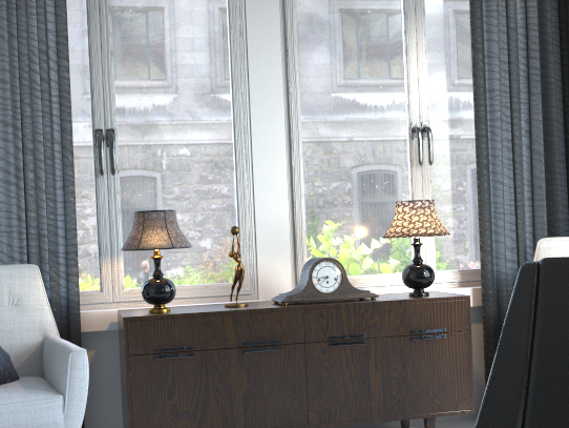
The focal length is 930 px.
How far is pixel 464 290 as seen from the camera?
4.23 metres

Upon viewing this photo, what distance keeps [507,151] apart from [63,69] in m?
1.99

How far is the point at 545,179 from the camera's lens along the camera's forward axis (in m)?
4.29

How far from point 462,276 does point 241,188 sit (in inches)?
43.5

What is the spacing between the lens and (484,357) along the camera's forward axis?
4192 millimetres

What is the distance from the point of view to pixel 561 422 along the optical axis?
1.94 meters

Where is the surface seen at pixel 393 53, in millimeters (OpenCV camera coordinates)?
(495, -731, 4285)

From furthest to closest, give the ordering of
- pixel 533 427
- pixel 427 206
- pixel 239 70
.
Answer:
pixel 239 70 → pixel 427 206 → pixel 533 427

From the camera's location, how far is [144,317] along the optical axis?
137 inches

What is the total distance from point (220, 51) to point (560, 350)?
2.49 meters

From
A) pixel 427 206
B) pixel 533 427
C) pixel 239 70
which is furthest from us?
pixel 239 70

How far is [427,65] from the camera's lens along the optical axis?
4320 millimetres

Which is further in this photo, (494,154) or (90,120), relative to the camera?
(494,154)

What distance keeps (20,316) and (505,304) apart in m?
2.12

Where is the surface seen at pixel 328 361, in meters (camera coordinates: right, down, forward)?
(0.17, 0.58, 3.64)

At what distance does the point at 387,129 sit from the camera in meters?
4.27

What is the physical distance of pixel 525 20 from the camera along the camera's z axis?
430 cm

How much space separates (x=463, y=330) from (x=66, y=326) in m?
1.62

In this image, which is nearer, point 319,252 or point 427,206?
point 427,206

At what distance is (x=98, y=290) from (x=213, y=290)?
495 millimetres

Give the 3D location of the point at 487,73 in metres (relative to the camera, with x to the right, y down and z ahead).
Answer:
(0.91, -0.63, 4.24)

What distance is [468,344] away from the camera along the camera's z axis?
149 inches

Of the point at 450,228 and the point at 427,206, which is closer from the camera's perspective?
the point at 427,206
